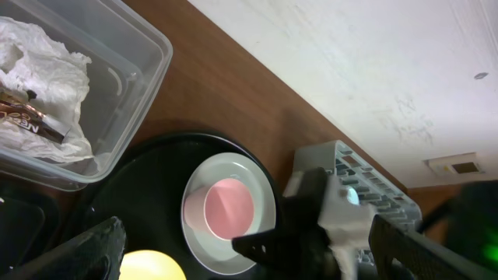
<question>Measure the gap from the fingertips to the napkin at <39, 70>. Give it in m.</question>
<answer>About 0.285 m straight-line.</answer>
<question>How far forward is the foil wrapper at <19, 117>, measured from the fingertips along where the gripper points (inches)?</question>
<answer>Roughly 6.4 in.</answer>
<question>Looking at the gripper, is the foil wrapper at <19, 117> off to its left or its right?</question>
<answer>left</answer>
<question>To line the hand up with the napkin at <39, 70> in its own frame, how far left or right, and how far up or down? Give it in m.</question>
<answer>You'd move 0.213 m to the left and 0.025 m up.</answer>
